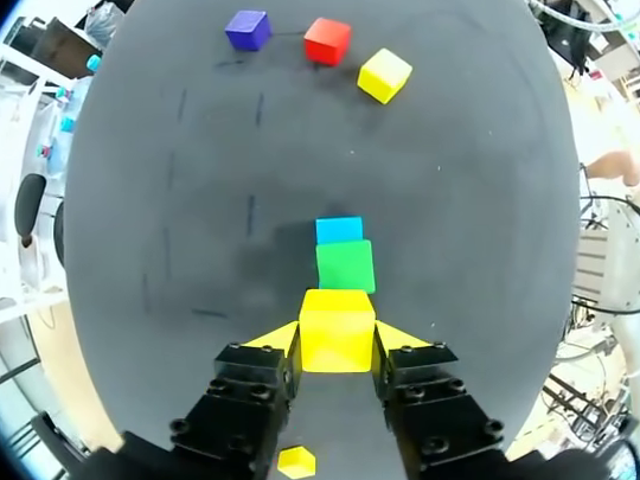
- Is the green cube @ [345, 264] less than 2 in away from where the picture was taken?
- nope
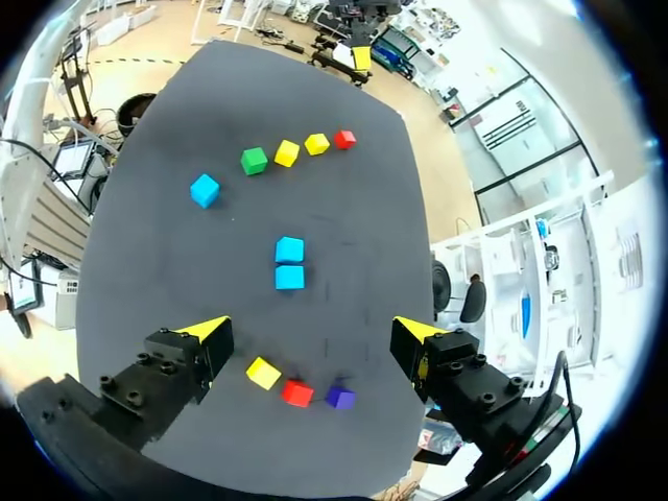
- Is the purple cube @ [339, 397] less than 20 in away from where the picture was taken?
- yep
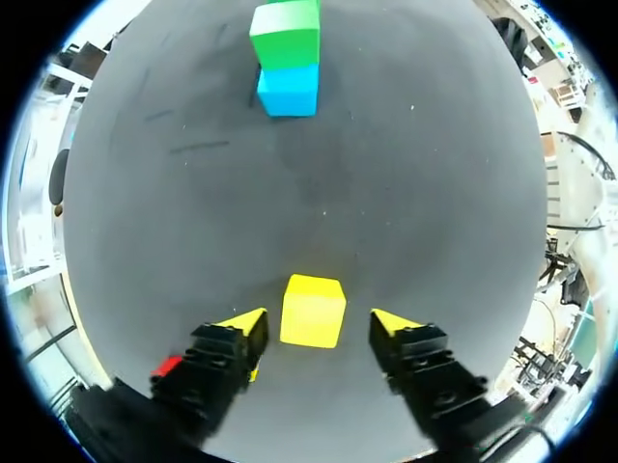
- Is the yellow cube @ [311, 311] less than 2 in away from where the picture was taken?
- nope
